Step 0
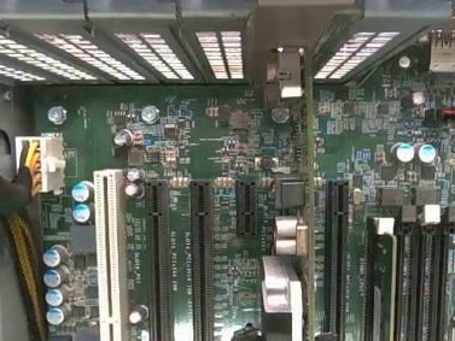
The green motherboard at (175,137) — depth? It's about 21.9cm away.
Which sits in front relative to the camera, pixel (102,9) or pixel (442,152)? Pixel (102,9) is the nearer one.
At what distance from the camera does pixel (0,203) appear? Its depth is about 16.2cm.
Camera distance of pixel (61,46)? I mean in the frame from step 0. The camera is 13.9cm from pixel (61,46).
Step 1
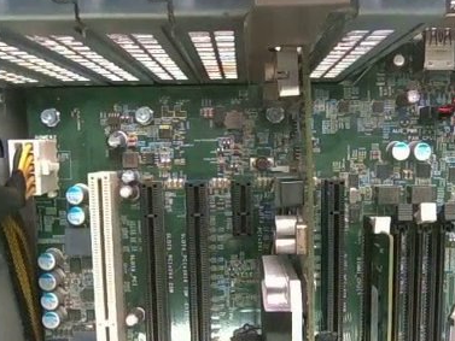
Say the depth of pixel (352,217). It's about 21.5cm away.
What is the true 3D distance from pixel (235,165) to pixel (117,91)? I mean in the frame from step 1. It comes to 6.2cm.
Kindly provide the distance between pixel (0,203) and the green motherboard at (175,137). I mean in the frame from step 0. They're about 8.1cm apart.
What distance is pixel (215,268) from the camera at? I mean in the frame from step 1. Its depth is about 21.9cm.
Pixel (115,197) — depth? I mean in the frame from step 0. The depth is 20.9cm.
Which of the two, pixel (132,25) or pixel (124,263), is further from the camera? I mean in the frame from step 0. Pixel (124,263), I'd say.
